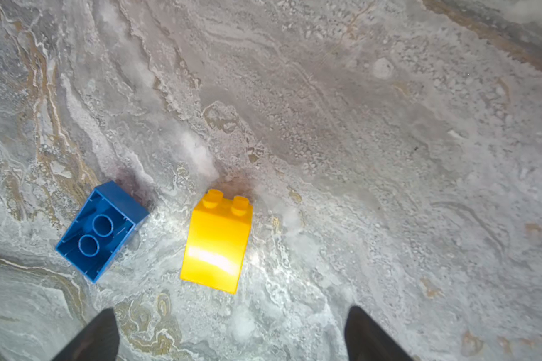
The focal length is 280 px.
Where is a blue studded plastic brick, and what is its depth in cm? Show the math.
Pixel: (111, 214)
Edges: (72, 264), (127, 194)
Apparent size = sqrt((127 - 72)^2 + (264 - 194)^2) = 89 px
Physical size: about 5.2 cm
Distance = focal length * physical size / apparent size = 280 * 5.2 / 89 = 16.4 cm
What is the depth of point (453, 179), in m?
0.16
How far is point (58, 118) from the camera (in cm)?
18.3
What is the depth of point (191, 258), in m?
0.15
